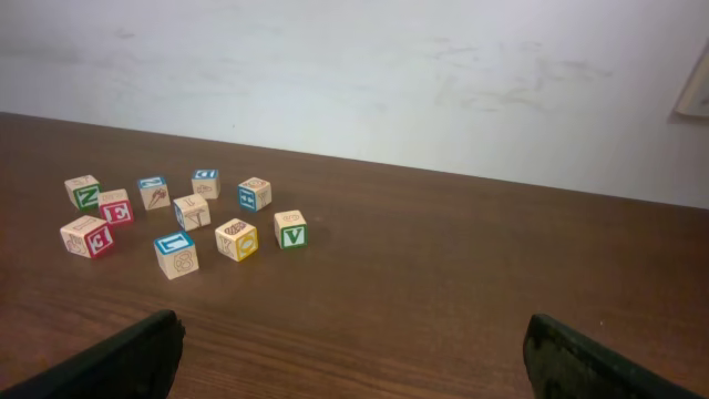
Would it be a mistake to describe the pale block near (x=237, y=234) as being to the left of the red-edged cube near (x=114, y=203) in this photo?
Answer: yes
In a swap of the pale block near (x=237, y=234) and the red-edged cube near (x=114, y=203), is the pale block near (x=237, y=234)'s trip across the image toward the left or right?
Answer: left
